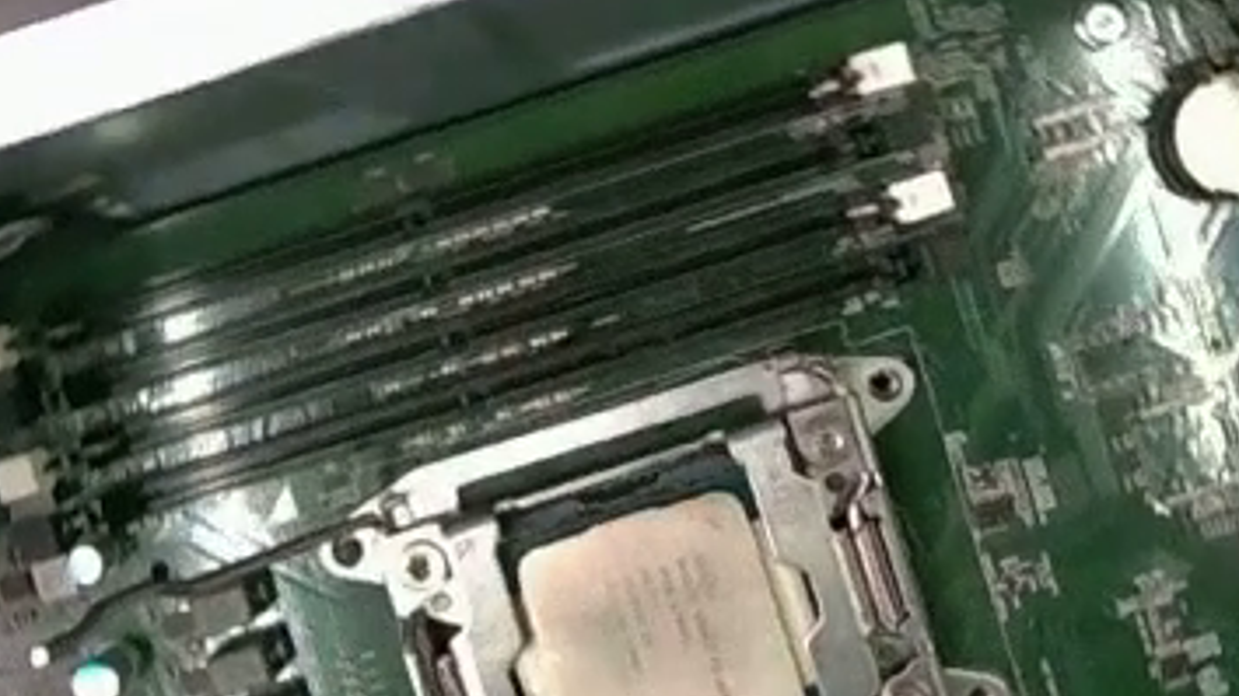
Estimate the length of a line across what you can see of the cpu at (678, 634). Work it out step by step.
Real span ≈ 4.5 cm
Endpoints: (521, 693), (780, 596)
Span in the image = √((780 − 521)² + (693 − 596)²) = 277 px
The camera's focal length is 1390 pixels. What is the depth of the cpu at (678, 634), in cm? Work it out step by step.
Distance from the camera = focal length × real span / span in the image = 1390 × 4.5 / 277 = 22.6 cm
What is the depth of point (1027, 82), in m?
0.23
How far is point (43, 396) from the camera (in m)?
0.22
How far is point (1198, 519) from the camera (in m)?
0.23
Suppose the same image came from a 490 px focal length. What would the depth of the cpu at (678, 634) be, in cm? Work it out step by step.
Distance from the camera = focal length × real span / span in the image = 490 × 4.5 / 277 = 8.0 cm
